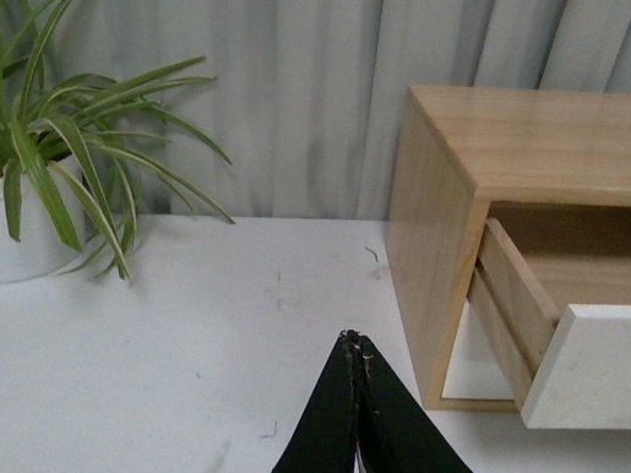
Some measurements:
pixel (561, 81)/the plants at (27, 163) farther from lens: pixel (561, 81)
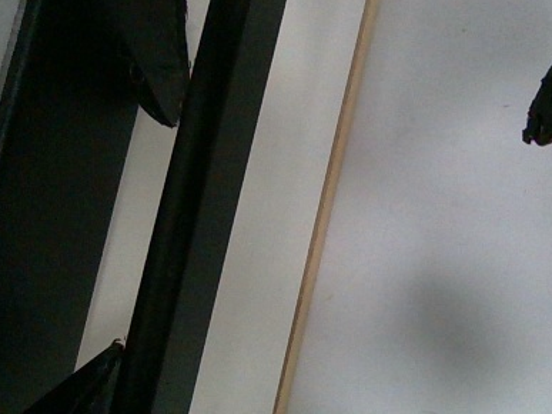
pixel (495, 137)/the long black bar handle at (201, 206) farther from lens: pixel (495, 137)
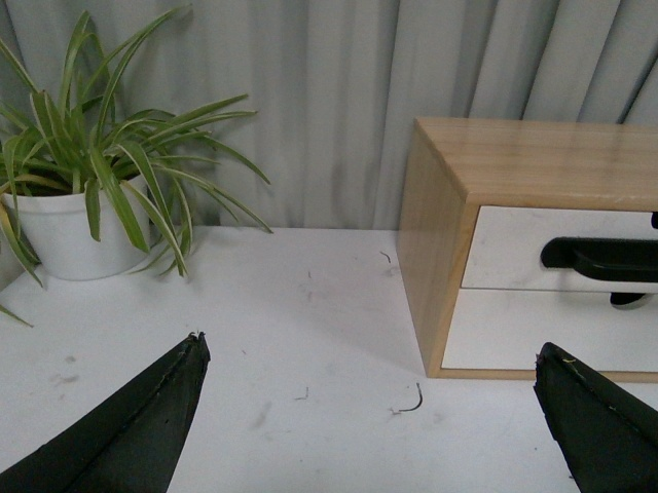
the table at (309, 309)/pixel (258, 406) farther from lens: the table at (309, 309)
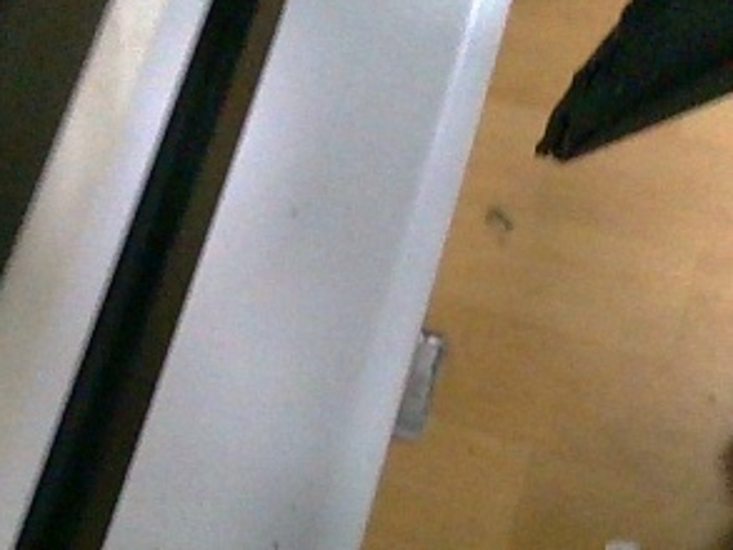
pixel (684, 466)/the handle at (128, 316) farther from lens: pixel (684, 466)
